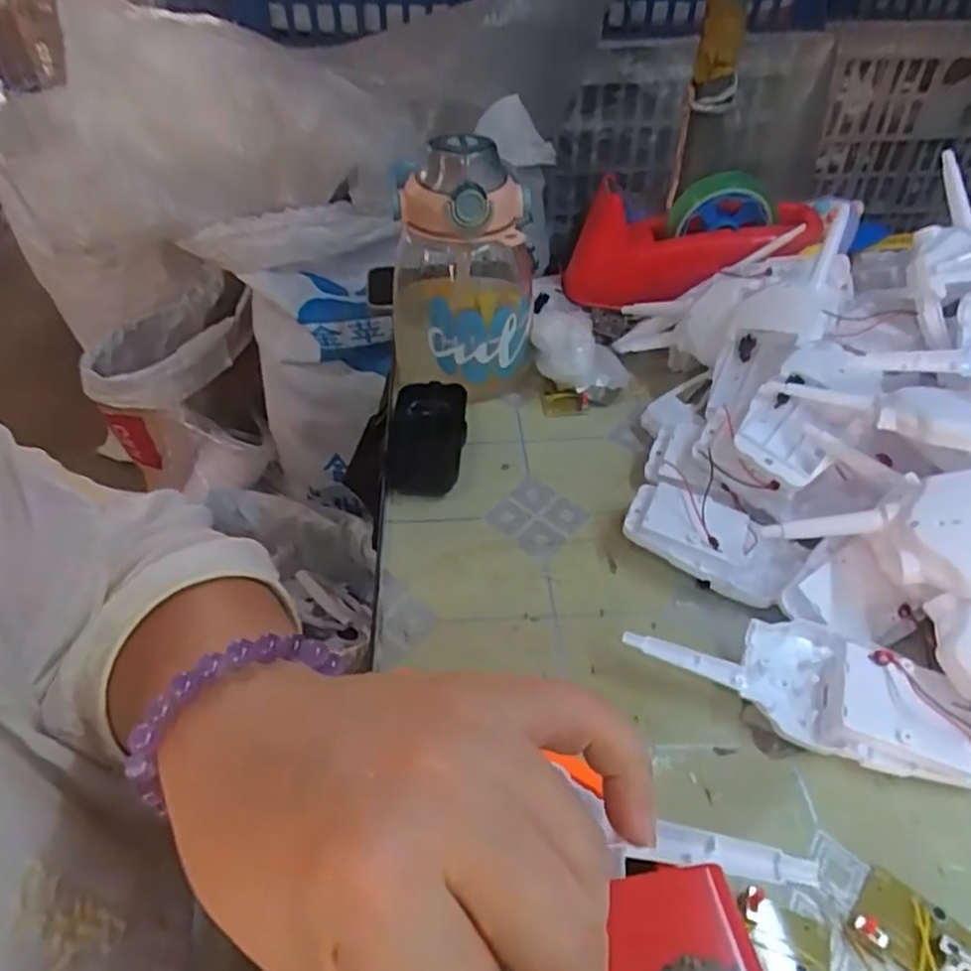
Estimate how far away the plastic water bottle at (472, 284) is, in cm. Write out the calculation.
Endpoints: (480, 136), (470, 401)
Physical size ≈ 20.5 cm
Size in the image = √((480 − 470)² + (401 − 136)²) = 265 px
Focal length ≈ 680 px
Depth = focal length × physical size ÷ size in the image = 680 × 20.5 ÷ 265 = 52.6 cm
